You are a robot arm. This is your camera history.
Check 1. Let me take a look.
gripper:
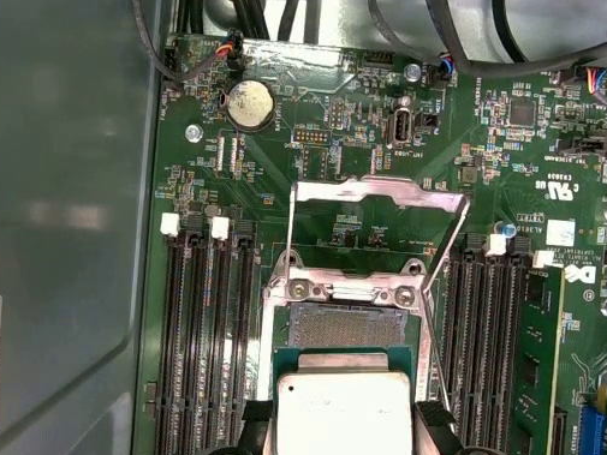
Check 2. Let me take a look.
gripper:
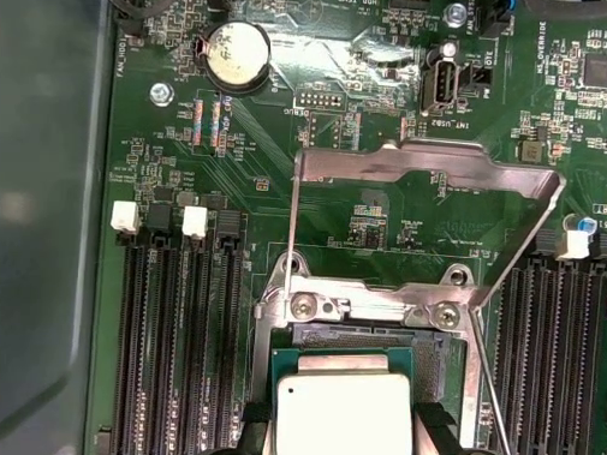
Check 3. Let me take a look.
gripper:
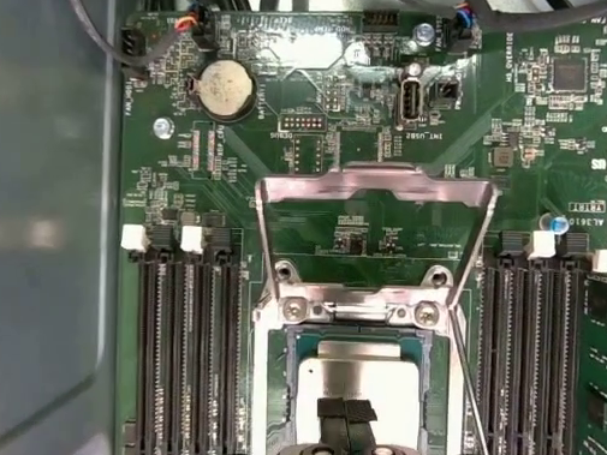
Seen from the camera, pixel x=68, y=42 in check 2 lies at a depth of 13 cm.
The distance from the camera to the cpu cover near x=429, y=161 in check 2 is 10 cm.
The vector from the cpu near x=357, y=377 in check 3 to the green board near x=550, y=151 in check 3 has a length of 10 cm.
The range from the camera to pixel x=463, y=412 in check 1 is 21 cm.
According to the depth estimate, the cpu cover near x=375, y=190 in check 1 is 16 cm from the camera.
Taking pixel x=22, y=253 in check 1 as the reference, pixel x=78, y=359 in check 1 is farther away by 4 cm.
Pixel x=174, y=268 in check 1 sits 21 cm from the camera.
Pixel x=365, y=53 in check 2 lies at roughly 16 cm from the camera.
